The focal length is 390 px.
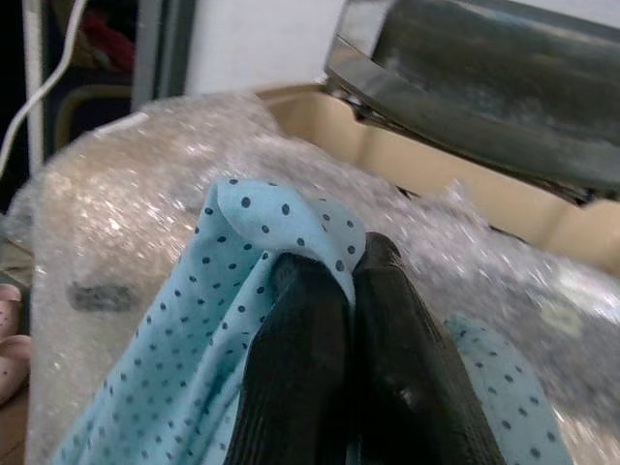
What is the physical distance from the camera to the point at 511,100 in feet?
1.435

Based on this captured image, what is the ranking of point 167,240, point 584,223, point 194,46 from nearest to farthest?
1. point 167,240
2. point 584,223
3. point 194,46

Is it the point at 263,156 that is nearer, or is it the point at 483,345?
the point at 483,345

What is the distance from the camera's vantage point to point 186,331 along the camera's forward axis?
3.99 inches

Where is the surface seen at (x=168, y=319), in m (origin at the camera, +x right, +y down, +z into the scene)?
(-0.036, 0.023, 0.100)

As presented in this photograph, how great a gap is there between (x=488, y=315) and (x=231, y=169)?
153 mm

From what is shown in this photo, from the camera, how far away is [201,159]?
0.225 m

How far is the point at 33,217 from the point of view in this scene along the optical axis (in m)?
0.251

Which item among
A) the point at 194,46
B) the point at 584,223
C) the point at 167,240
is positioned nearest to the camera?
the point at 167,240

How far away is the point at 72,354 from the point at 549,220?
0.480m

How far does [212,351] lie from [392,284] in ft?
0.162

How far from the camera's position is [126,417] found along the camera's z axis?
11.1 cm

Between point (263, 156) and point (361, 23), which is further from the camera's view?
point (361, 23)

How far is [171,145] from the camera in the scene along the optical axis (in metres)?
0.235

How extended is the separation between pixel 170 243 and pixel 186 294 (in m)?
0.117

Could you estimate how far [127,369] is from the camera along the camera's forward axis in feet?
0.348

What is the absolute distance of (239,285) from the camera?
0.317ft

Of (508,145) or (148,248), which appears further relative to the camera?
(508,145)

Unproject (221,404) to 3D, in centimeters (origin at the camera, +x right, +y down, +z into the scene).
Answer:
(-2.2, 4.5, 9.9)

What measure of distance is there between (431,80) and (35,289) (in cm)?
43.0

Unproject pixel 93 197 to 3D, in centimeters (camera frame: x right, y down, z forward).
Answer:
(-12.3, -1.7, 22.2)

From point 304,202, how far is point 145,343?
0.060m

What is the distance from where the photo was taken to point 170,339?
10.2 centimetres
